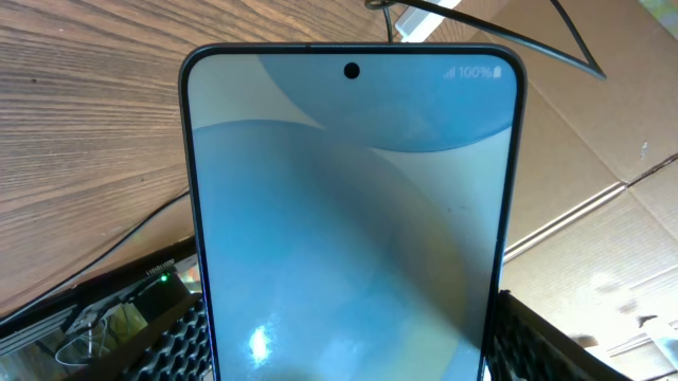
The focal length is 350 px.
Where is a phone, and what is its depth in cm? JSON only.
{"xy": [352, 138], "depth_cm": 7.6}
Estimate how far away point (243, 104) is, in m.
0.073
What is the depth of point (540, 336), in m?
0.070
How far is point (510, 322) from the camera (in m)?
0.081
